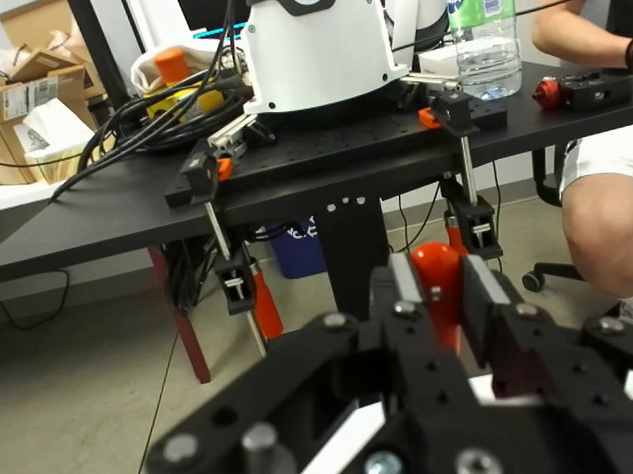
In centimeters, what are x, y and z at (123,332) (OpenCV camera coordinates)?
(-71.8, 35.6, 185.1)

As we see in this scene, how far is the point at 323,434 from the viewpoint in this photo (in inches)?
4.57

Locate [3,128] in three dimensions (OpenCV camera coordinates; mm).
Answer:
(-762, -265, 1227)

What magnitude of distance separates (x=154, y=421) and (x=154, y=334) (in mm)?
456

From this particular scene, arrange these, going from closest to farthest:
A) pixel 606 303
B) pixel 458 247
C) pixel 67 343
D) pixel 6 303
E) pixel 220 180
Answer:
1. pixel 220 180
2. pixel 458 247
3. pixel 606 303
4. pixel 67 343
5. pixel 6 303

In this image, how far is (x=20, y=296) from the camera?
6.921 feet

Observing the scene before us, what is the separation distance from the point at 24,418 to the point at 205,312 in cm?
62.8

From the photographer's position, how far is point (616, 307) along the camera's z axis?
1.189 meters

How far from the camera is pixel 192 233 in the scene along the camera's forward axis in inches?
15.30

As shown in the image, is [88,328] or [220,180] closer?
[220,180]

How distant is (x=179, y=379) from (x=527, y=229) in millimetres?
1372

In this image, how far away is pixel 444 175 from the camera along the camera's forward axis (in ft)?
1.440

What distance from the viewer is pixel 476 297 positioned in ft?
0.479

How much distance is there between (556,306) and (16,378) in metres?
1.836

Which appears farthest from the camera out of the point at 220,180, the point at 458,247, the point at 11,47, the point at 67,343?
the point at 67,343

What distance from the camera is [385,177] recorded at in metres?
0.381

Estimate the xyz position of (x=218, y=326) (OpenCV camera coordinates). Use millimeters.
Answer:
(-340, 312, 1708)

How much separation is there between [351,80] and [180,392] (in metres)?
1.247

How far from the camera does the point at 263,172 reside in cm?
40.8

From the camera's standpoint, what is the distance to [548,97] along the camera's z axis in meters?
0.410

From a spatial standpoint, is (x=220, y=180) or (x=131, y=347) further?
(x=131, y=347)

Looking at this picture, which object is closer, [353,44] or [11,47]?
[353,44]

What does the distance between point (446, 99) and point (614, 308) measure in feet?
3.638
